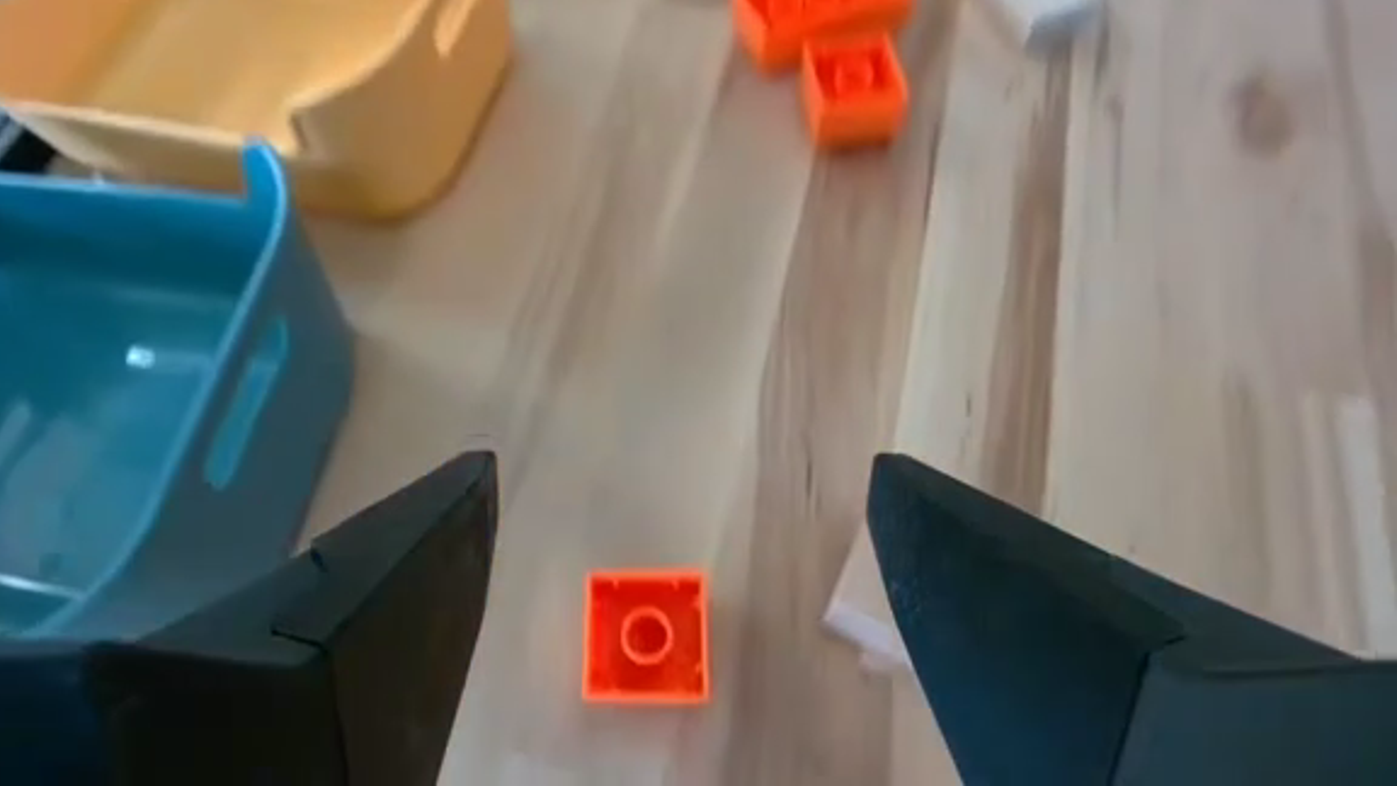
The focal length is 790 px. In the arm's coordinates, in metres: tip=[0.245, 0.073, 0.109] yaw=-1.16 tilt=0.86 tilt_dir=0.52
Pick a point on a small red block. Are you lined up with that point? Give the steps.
Small red block: pixel (643, 636)
Spot straight below the gripper: (721, 642)
Offset right in the image ≈ -0.021 m
Offset up in the image ≈ 0.000 m
Image right, in the arm's axes = (cos(yaw), sin(yaw)) = (cos(-1.16), sin(-1.16)) = (0.399, -0.917)
Image up, in the arm's axes = (-sin(yaw), cos(yaw)) = (0.917, 0.399)
Move = offset right * image right + offset up * image up = -0.021 * (0.399, -0.917) + 0.000 * (0.917, 0.399) = (-0.008, 0.019) m
Target = tip + move = (0.245, 0.073) + (-0.008, 0.019) = (0.237, 0.092) m
Length of the move = sqrt((-0.008)^2 + 0.019^2) = 0.021 m
Lined up (within 0.02 m)? 0.021 >= 0.02, so no
